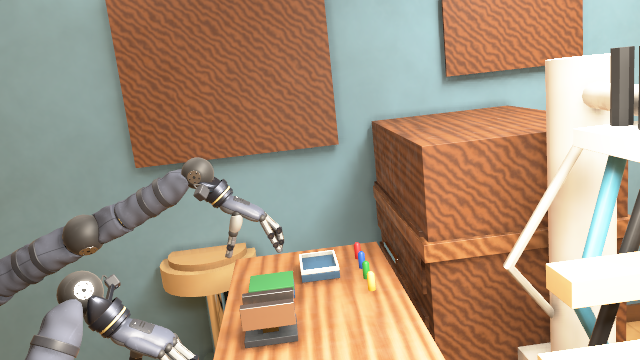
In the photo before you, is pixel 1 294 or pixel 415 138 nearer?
pixel 1 294

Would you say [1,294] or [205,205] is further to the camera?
[205,205]

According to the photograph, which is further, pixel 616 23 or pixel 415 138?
pixel 616 23

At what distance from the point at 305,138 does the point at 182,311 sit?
103.0 centimetres

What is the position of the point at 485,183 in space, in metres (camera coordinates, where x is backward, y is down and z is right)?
(-1.628, 0.011, 0.509)

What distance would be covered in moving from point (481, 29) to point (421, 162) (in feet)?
3.48

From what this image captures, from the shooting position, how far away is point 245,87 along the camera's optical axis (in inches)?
92.01

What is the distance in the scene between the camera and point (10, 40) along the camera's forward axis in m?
2.26

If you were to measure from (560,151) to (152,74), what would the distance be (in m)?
1.67

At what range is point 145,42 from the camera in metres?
2.27

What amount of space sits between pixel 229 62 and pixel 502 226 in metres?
1.34

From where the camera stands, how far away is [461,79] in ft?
8.00

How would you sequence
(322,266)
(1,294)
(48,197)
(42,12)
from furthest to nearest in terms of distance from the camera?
(48,197) → (42,12) → (322,266) → (1,294)

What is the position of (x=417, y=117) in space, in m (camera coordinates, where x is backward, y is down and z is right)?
(-2.385, -0.282, 0.440)

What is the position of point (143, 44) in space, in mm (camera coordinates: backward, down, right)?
(-2269, -581, -757)

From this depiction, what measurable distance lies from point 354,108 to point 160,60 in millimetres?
880

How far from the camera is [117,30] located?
7.381ft

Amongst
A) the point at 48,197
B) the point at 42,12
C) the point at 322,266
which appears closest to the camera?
the point at 322,266

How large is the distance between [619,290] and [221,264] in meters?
1.70

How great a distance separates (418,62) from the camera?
240.9 cm

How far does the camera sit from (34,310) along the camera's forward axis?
8.193 ft

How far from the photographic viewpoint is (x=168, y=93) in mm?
2317

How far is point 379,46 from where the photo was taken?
7.813 ft
